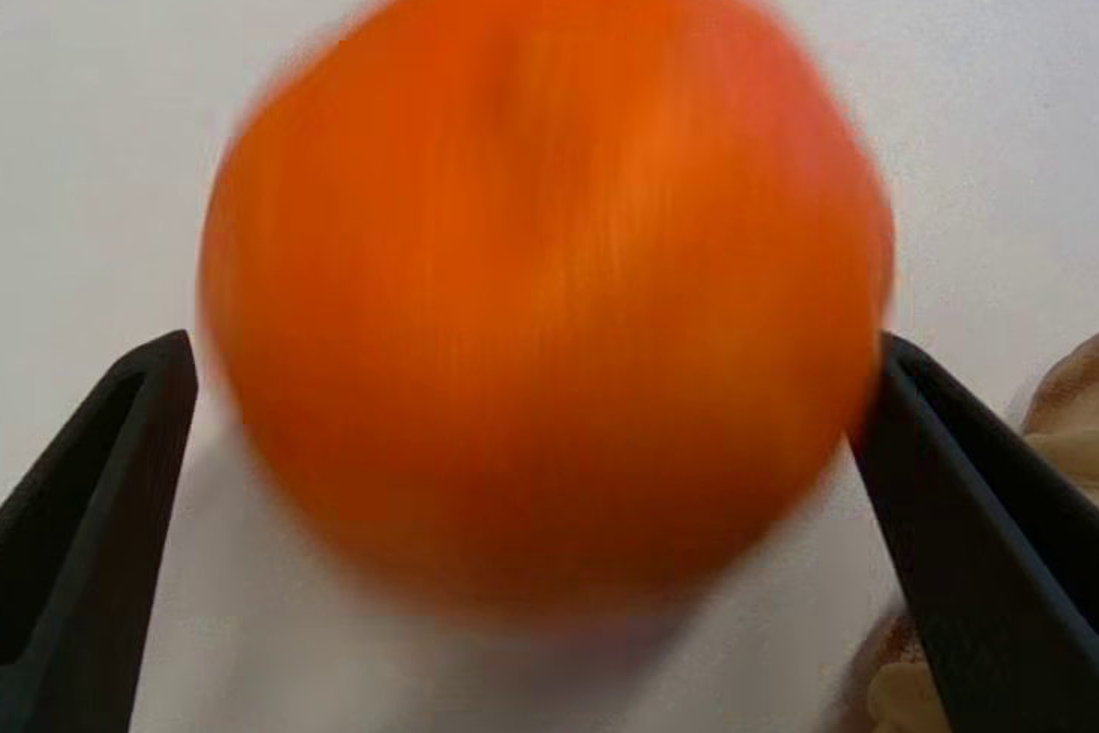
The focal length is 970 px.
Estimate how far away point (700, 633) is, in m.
0.140
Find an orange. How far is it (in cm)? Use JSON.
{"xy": [540, 285], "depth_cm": 7.7}
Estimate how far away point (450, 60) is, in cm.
8.4
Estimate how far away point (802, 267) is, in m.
0.084
